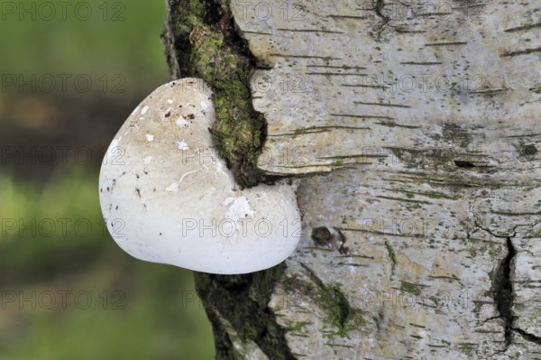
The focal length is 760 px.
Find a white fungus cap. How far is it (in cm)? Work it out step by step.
Location: (189, 192)
Opposite edges: (121, 127), (270, 266)
Apparent size = sqrt((270 - 121)**2 + (266 - 127)**2) = 204 px
Physical size ~ 11.5 cm
Distance from the camera = focal length * physical size / apparent size = 760 * 11.5 / 204 = 42.8 cm
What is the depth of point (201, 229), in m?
0.418
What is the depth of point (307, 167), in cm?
42.4
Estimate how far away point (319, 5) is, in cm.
40.5
